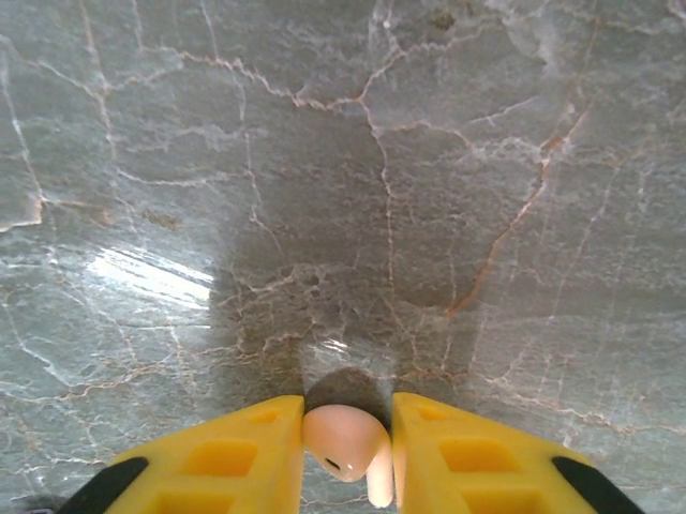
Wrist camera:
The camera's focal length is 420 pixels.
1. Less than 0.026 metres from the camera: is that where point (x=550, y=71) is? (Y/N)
N.
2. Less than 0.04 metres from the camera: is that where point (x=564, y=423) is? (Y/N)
N.
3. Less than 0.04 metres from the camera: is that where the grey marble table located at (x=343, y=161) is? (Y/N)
N.
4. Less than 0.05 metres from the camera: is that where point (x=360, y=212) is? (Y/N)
N.
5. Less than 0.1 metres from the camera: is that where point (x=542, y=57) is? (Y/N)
Y.
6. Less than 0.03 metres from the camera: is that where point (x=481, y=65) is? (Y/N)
N.
